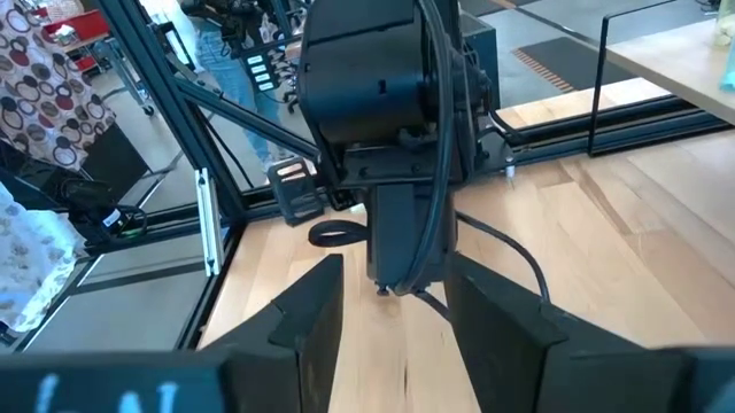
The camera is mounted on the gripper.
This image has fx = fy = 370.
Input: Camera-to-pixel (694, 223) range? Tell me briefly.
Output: Depth: 14.8 inches.
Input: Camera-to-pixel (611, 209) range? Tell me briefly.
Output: Depth: 16.5 inches.
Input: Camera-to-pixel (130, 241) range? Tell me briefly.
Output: Depth: 24.1 inches.
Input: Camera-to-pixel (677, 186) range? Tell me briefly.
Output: Depth: 16.6 inches.
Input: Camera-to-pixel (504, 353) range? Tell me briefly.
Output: Depth: 3.0 inches.
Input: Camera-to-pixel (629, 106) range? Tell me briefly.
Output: Depth: 21.2 inches.
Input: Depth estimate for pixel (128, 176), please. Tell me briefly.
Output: Around 108.6 inches.
